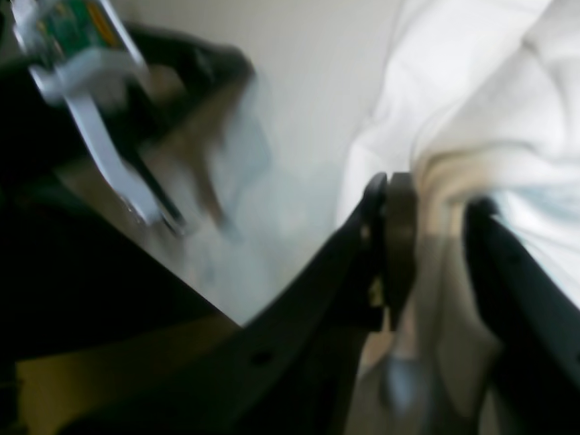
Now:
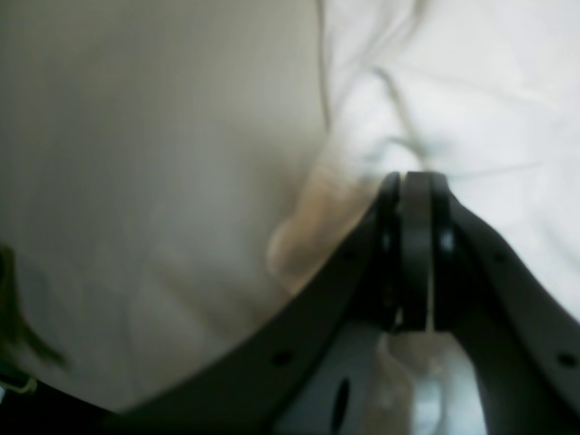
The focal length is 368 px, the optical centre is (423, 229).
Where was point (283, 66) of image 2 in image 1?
[317, 14]
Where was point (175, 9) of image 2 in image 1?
out of view
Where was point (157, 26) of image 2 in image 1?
out of view
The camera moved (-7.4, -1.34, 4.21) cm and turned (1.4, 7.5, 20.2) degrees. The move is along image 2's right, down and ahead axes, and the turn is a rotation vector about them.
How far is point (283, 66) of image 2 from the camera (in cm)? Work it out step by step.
Same point in image 1: (317, 14)
Lens distortion: small
Corrected for the turn = (317, 14) rotated by (-1.4, -7.5, -20.2) degrees = (194, 74)
Disparity in x = 194 - 283 = -89 px
Pixels from centre = 194 - 423 = -229 px
Depth = (focal length * move right - pixels from centre * move ahead) / disparity = (368 * (-7.4) - (-229) * 4.21) / (-89) = (-2723.2 - (-964.09)) / (-89) = -1759.11 / (-89) = 19.8 cm
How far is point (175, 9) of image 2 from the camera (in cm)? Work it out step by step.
Same point in image 1: out of view, so can't triangulate
Estimated depth: about 21.2 cm
